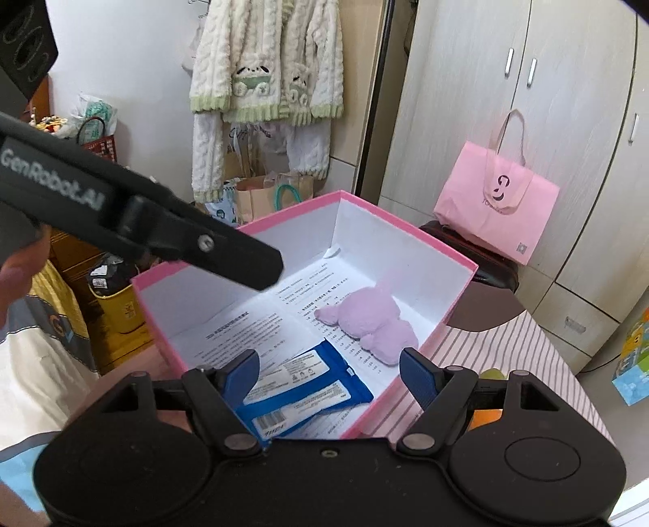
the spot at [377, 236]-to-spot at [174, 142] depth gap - 87 cm.
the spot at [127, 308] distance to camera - 97 cm.
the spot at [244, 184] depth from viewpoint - 119 cm.
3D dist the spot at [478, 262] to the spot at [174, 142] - 144 cm.
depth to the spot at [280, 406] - 25 cm.
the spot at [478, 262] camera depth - 77 cm.
